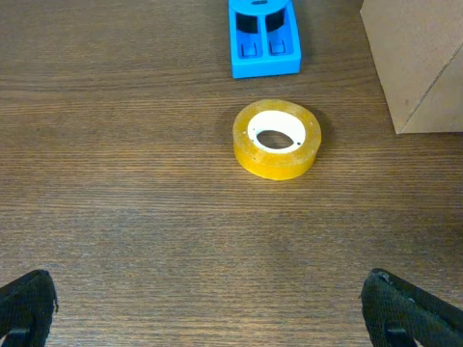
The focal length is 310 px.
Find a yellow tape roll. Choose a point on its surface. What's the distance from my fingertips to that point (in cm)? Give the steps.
Where the fingertips would meet: at (209, 285), depth: about 9.5 cm
Yellow tape roll: at (270, 115), depth: about 21.3 cm
Ahead = object depth - fingertip depth = 21.3 - 9.5 = 11.8 cm
Right of the fingertips: about 4.0 cm
Down from the fingertips: about -7.4 cm
Total distance = sqrt(ahead^2 + right^2 + down^2) = sqrt(11.8^2 + 4.0^2 + (-7.4)^2) = 14.5 cm
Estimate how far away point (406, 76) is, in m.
0.20
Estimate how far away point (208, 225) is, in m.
0.20
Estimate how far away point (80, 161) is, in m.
0.23
